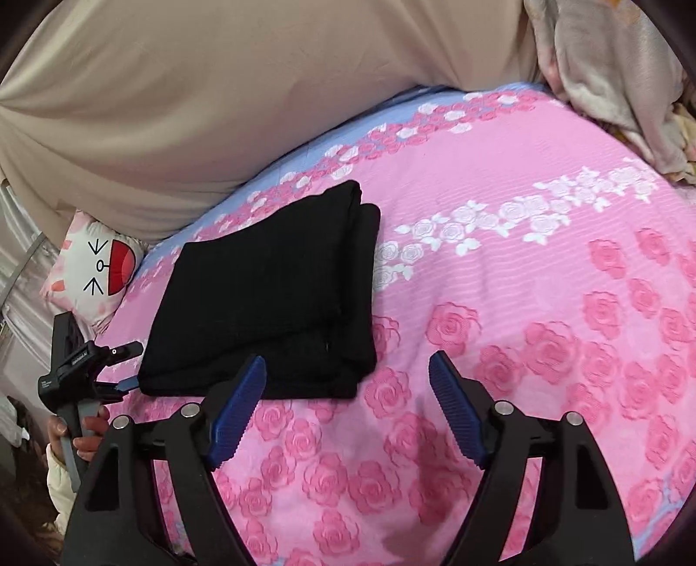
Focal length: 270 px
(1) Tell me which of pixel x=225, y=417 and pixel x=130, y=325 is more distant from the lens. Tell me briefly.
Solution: Pixel x=130, y=325 is deeper.
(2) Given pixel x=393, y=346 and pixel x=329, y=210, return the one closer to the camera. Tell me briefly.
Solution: Looks like pixel x=393, y=346.
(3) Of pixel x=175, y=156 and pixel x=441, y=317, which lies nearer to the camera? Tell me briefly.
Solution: It looks like pixel x=441, y=317 is nearer.
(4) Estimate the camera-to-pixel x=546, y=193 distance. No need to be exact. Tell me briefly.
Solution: Around 187 mm.
